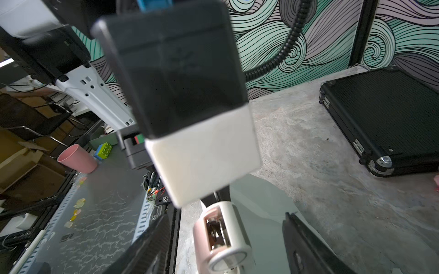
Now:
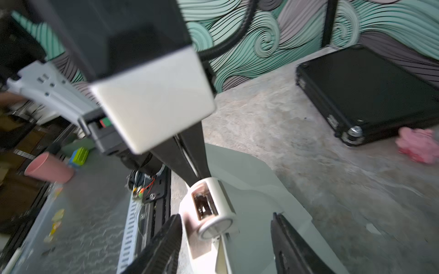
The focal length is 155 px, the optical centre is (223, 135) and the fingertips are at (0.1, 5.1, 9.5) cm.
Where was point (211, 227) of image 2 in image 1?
[223, 259]
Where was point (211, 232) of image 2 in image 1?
[223, 264]
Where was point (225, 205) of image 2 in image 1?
[239, 236]
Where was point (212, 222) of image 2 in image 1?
[224, 253]
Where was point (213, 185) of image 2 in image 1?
[227, 211]
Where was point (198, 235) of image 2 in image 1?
[209, 267]
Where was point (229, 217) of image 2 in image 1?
[243, 250]
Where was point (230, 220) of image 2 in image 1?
[245, 253]
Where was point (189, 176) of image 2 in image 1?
[207, 197]
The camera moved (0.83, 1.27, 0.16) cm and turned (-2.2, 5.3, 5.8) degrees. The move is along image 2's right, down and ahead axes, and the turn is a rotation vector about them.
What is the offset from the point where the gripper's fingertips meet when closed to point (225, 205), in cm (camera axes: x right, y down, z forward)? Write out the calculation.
Same point in image 1: (239, 236)
Lens distortion: small, but non-square pixels can throw off triangulation
Estimated depth ≈ 10.2 cm
Right of the camera ≈ 0.2 cm
Down from the camera ≈ 4.3 cm
Offset = (right, down, depth) − fingertips = (0.2, 4.3, 10.2) − (0.1, 5.1, 9.5) = (0.1, -0.8, 0.7) cm
Would the fingertips close on that exact spot? maybe
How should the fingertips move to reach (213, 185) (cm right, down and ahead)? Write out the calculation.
Same point in image 1: (227, 211)
Lens distortion: small, but non-square pixels can throw off triangulation
Estimated depth ≈ 11.2 cm
Right of the camera ≈ -0.7 cm
Down from the camera ≈ 3.4 cm
Offset = (right, down, depth) − fingertips = (-0.7, 3.4, 11.2) − (0.1, 5.1, 9.5) = (-0.8, -1.7, 1.7) cm
Would the fingertips close on that exact spot? no
